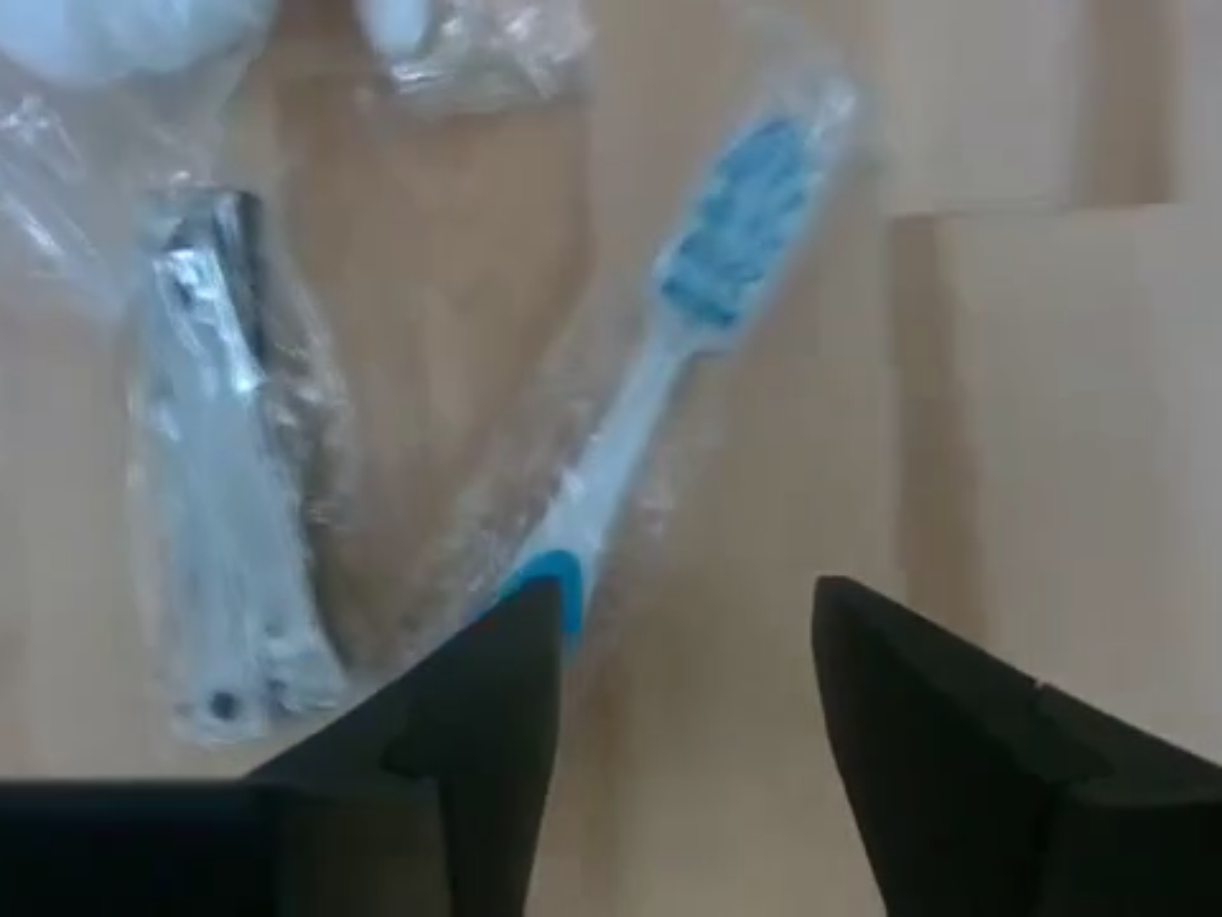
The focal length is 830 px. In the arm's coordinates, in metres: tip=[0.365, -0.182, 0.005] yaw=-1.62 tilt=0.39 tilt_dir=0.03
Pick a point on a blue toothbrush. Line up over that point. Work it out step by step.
Blue toothbrush: pixel (660, 357)
Where the gripper would land: (697, 598)
Offset right in the picture ≈ -0.006 m
Offset up in the picture ≈ 0.036 m
Picture right, in the arm's axes = (cos(yaw), sin(yaw)) = (cos(-1.62), sin(-1.62)) = (-0.049, -0.999)
Picture up, in the arm's axes = (-sin(yaw), cos(yaw)) = (0.999, -0.049)
Move = offset right × picture right + offset up × picture up = -0.006 × (-0.049, -0.999) + 0.036 × (0.999, -0.049) = (0.036, 0.004) m
Target = tip + move = (0.365, -0.182) + (0.036, 0.004) = (0.401, -0.178) m
Length of the move = √(0.036² + 0.004²) = 0.036 m
Lined up already (within 0.02 m)? 0.036 ≥ 0.02, so no
